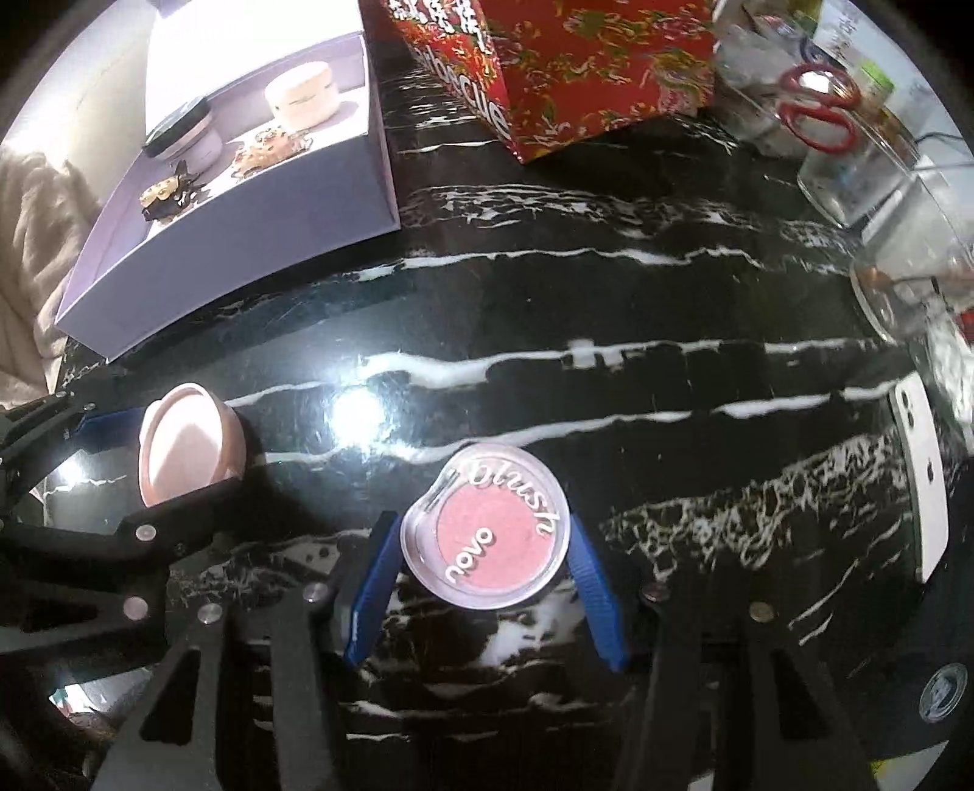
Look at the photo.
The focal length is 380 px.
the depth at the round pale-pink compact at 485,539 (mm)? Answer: I'd estimate 115 millimeters.
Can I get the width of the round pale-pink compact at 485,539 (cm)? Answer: I'd estimate 4.9 centimeters.
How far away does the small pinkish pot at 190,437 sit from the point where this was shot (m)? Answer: Maybe 0.119 meters.
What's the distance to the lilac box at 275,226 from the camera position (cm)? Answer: 13.5 centimeters.
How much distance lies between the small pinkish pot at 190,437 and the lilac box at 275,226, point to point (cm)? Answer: It comes to 10.0 centimeters.
